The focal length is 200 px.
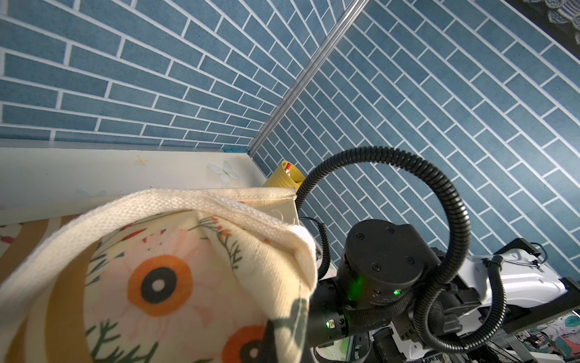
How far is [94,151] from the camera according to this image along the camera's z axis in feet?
1.348

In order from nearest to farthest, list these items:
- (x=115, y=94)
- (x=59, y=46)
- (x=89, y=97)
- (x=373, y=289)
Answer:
(x=373, y=289) → (x=59, y=46) → (x=89, y=97) → (x=115, y=94)

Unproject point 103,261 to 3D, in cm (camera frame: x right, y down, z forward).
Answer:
(-8.2, 2.8, 9.2)

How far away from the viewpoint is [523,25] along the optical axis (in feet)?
1.762

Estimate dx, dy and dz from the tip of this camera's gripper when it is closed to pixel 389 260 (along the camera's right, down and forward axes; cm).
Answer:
(8.4, -0.1, 6.6)

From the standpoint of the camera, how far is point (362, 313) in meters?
0.183

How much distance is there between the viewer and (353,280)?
0.565 feet

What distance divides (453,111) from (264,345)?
0.815 meters

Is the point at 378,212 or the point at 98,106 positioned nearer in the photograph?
the point at 98,106

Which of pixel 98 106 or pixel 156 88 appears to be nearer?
pixel 98 106

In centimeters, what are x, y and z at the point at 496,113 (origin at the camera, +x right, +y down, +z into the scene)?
(61.1, -21.9, 58.2)

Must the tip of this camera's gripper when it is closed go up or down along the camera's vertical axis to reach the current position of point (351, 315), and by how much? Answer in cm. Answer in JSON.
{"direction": "down", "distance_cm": 5.6}

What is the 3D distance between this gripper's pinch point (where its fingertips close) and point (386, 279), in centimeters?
9.4

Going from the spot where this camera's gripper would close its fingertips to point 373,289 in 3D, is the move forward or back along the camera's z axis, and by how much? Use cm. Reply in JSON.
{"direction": "forward", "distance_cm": 6.2}

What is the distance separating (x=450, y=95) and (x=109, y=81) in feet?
2.848

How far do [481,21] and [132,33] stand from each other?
0.859m

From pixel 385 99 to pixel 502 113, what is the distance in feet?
1.017

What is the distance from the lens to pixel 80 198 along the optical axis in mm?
345

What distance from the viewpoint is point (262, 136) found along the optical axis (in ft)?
2.894

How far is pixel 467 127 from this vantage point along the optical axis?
2.003ft

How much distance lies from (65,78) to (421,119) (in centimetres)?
86.5

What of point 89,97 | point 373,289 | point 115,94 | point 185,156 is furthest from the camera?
point 185,156

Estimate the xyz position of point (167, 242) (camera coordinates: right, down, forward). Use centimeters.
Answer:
(-5.7, 2.2, 9.9)

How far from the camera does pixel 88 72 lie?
0.340 metres

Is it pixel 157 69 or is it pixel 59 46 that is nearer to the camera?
pixel 59 46

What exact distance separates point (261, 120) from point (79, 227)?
0.789 metres

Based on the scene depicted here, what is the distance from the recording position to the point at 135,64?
0.380 m
